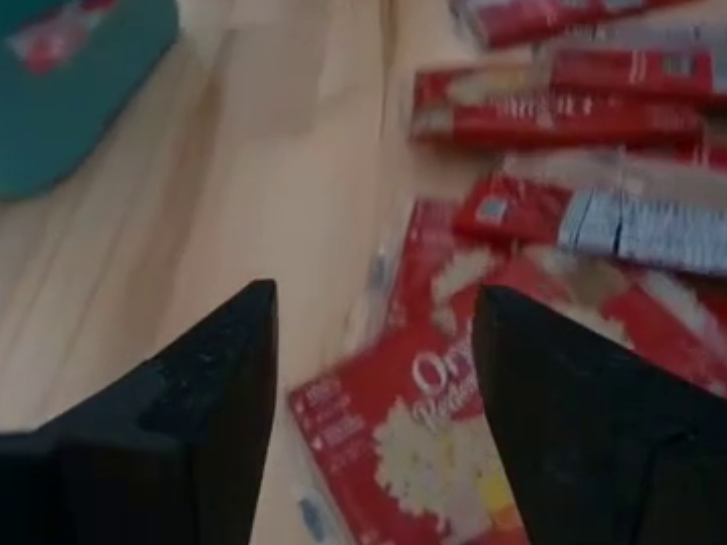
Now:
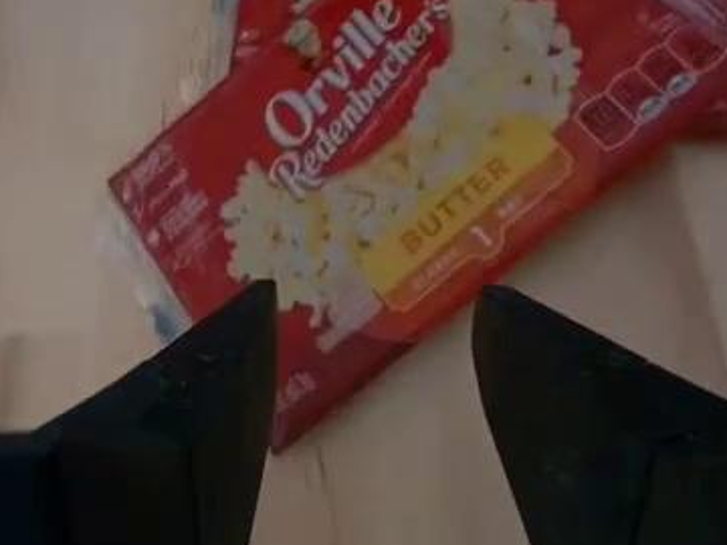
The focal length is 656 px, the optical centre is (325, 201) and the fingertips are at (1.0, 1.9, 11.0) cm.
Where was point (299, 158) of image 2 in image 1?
[435, 403]
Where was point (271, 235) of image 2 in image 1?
[411, 456]
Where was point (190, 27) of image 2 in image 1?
[351, 294]
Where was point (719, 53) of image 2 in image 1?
out of view
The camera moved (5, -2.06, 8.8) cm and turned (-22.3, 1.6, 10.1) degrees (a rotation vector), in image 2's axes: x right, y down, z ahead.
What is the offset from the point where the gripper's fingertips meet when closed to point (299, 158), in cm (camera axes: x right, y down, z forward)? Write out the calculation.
Match in image 1: (435, 403)
Lens distortion: small
Corrected for the turn = (435, 403) rotated by (22.3, -1.6, -10.1) degrees = (423, 123)
Disparity in x = 423 - 299 = 124 px
Pixels from centre = 423 - 325 = 98 px
Depth = (focal length * move right - pixels from centre * move ahead) / disparity = (656 * 5 - 98 * 8.8) / 124 = (3280 - 862.4) / 124 = 2417.6 / 124 = 19.5 cm
Right of the camera = (x - centre x) * depth / focal length = (299 - 325) * 19.5 / 656 = -0.8 cm
Down from the camera = (y - centre y) * depth / focal length = (158 - 201) * 19.5 / 656 = -1.3 cm
From the fingertips = (right, down, depth) - fingertips = (-0.8, -1.3, 19.5) - (1.0, 1.9, 11.0) = (-1.8, -3.2, 8.5) cm
Would closing now pinch that exact spot? no
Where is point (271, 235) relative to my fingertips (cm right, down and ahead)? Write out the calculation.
Match in image 1: (411, 456)
Lens distortion: small
Corrected for the turn = (411, 456) rotated by (22.3, -1.6, -10.1) degrees = (406, 174)
Disparity in x = 406 - 271 = 135 px
Pixels from centre = 406 - 325 = 81 px
Depth = (focal length * move right - pixels from centre * move ahead) / disparity = (656 * 5 - 81 * 8.8) / 135 = (3280 - 712.8) / 135 = 2567.2 / 135 = 19.0 cm
Right of the camera = (x - centre x) * depth / focal length = (271 - 325) * 19.0 / 656 = -1.6 cm
Down from the camera = (y - centre y) * depth / focal length = (235 - 201) * 19.0 / 656 = 1.0 cm
From the fingertips = (right, down, depth) - fingertips = (-1.6, 1.0, 19.0) - (1.0, 1.9, 11.0) = (-2.6, -0.9, 8.0) cm
Would closing now pinch that exact spot? no
